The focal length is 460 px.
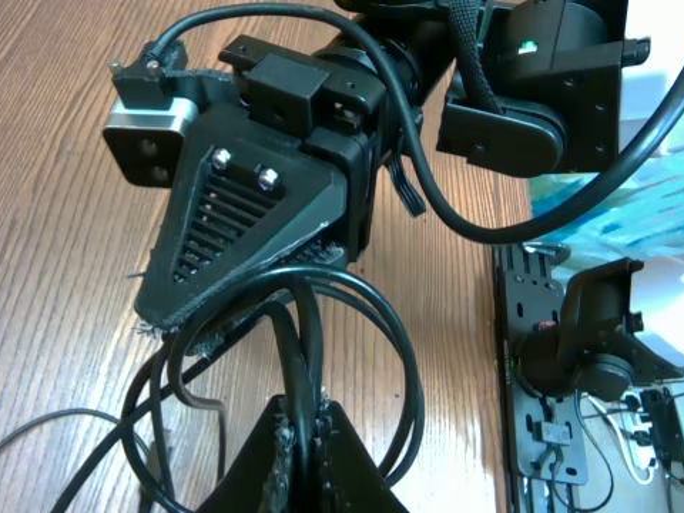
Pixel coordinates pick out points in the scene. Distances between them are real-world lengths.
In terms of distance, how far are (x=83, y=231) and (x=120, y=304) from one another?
0.08 metres

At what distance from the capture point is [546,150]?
205 millimetres

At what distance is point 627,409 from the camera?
1.47 metres

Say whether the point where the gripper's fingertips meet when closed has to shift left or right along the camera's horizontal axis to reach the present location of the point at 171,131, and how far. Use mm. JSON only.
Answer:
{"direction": "left", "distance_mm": 67}

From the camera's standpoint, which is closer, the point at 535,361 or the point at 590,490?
the point at 535,361

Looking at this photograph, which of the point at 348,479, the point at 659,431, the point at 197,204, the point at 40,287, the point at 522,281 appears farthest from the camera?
the point at 659,431

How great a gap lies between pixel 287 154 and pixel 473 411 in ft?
1.23

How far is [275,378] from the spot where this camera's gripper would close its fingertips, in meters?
0.33

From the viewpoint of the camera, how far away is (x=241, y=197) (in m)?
0.16

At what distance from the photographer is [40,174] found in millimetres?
434

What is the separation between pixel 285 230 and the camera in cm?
15.1

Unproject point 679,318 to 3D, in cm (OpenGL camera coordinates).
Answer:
(21.2, -3.9, -30.4)

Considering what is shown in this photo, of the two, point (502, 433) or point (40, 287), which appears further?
point (502, 433)

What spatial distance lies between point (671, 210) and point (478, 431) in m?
1.04

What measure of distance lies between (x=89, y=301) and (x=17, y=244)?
0.09 metres

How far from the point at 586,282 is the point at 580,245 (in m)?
1.08

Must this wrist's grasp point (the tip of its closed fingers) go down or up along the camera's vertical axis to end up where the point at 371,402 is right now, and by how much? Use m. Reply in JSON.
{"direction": "down", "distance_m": 0.101}

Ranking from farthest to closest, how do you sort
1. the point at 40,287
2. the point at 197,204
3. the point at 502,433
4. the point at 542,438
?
the point at 502,433 > the point at 542,438 > the point at 40,287 > the point at 197,204

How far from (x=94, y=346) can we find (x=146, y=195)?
6.22 inches

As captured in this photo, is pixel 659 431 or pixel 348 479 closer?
pixel 348 479

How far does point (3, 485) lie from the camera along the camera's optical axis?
32.2cm

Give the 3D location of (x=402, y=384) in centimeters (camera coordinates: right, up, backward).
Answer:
(5.7, -12.1, -44.5)

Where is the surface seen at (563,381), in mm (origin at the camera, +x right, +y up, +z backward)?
(187, -106, -403)

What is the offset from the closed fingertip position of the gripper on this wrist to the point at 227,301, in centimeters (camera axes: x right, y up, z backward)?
(-3.1, 1.9, -5.6)

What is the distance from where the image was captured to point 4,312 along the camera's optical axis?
0.37 meters

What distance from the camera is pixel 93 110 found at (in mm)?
482

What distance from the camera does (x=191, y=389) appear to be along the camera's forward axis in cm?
38.8
